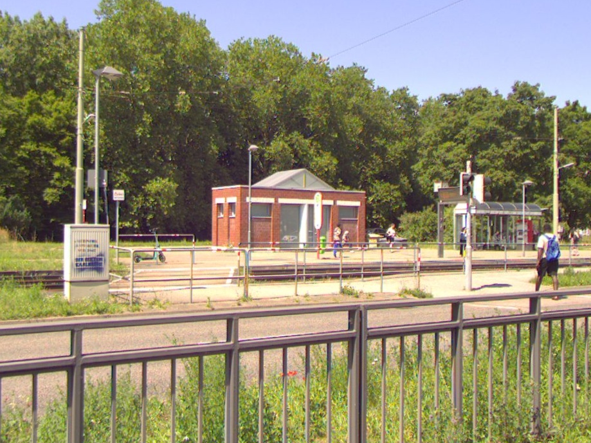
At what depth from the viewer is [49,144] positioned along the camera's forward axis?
160 feet

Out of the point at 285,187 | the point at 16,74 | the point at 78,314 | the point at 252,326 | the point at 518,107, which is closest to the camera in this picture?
the point at 252,326

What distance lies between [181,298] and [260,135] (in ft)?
202

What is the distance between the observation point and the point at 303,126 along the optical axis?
243 ft

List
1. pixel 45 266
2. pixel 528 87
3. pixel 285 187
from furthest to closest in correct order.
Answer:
pixel 528 87, pixel 285 187, pixel 45 266

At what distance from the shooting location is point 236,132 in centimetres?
6634

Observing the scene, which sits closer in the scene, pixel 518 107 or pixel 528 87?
pixel 528 87

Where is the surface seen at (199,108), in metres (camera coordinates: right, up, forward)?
(-8.90, 10.03, 57.71)

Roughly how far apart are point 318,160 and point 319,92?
24.6ft

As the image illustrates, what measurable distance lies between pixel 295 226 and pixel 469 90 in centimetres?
4020

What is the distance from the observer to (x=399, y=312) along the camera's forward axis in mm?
11649

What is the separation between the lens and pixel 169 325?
9.95m

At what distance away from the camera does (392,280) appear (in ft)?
56.6

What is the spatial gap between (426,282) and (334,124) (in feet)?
193

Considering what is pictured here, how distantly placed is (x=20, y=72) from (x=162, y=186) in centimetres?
1744

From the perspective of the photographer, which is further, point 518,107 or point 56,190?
point 518,107

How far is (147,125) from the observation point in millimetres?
54046

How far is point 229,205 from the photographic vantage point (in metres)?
33.5

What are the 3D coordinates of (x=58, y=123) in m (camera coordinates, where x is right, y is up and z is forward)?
(-19.35, 7.66, 50.06)

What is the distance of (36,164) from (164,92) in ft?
41.4

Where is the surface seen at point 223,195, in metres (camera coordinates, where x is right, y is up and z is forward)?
(-3.89, 1.33, 33.55)

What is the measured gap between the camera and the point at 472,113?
63.9 metres
